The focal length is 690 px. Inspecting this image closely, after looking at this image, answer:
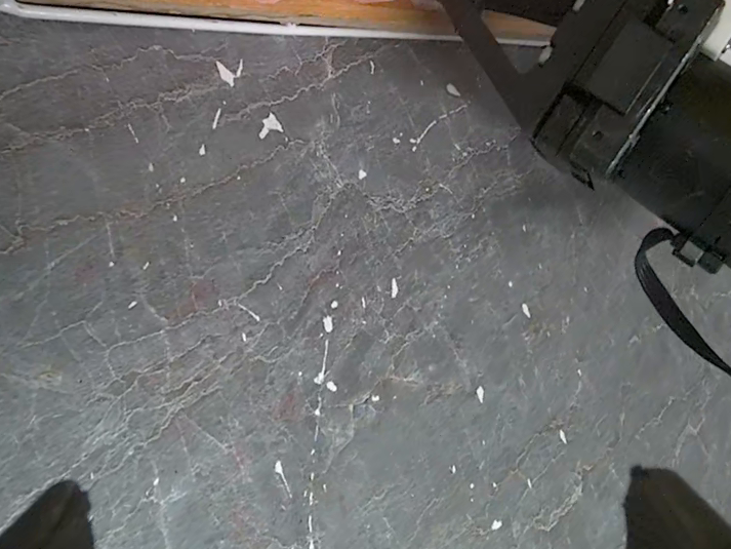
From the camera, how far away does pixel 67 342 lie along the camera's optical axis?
20.3cm

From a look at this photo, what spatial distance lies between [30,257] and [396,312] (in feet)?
0.460

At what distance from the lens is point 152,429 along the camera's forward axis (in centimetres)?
21.7

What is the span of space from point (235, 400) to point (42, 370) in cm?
6.1

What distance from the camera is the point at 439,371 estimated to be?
29.7 cm

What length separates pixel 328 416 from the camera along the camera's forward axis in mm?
258

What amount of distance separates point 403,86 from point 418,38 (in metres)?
0.027

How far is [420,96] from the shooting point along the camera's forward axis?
313 mm

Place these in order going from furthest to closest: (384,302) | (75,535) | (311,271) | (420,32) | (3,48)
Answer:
(420,32)
(384,302)
(311,271)
(3,48)
(75,535)

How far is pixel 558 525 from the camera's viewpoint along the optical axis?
332 mm

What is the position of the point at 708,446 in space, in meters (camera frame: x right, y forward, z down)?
(0.202, 0.430, 0.090)

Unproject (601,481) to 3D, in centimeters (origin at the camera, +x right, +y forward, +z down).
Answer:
(11.4, 35.8, 9.0)

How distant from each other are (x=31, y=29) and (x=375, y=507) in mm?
193

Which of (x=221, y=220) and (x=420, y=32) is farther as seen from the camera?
(x=420, y=32)

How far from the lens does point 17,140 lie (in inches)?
7.82

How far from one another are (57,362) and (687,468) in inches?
13.67

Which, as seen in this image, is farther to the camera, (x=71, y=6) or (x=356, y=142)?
(x=356, y=142)

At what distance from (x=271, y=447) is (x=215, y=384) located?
0.093 feet

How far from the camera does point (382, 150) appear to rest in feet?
0.960

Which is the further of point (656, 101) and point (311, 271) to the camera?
point (311, 271)

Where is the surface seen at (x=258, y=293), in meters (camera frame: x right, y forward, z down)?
(-0.037, 0.246, 0.004)

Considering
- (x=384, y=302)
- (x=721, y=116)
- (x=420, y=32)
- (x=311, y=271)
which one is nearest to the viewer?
(x=721, y=116)

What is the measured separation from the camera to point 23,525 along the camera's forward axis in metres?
0.091
